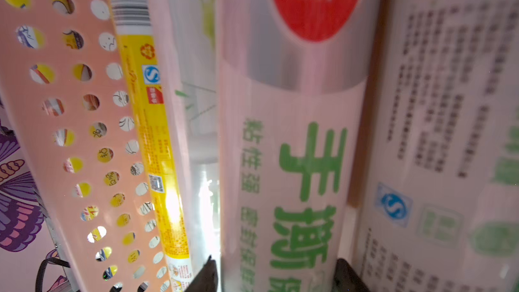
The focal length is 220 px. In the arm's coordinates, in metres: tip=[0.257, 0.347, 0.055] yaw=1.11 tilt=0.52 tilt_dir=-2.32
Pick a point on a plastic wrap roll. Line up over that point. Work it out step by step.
Plastic wrap roll: pixel (479, 130)
Going straight down, the gripper lands at: (276, 273)
Gap right in the picture: about 0.053 m
Gap up in the picture: about 0.066 m
Picture right, in the arm's axes = (cos(yaw), sin(yaw)) = (cos(1.11), sin(1.11)) = (0.445, 0.896)
Picture up, in the arm's axes = (-sin(yaw), cos(yaw)) = (-0.896, 0.445)
Move = gap right * picture right + gap up * picture up = 0.053 * (0.445, 0.896) + 0.066 * (-0.896, 0.445) = (-0.036, 0.077) m
Target = tip + move = (0.257, 0.347) + (-0.036, 0.077) = (0.221, 0.424) m
Length of the move = sqrt((-0.036)^2 + 0.077^2) = 0.085 m
Lined up already (within 0.02 m)? 0.085 >= 0.02, so no
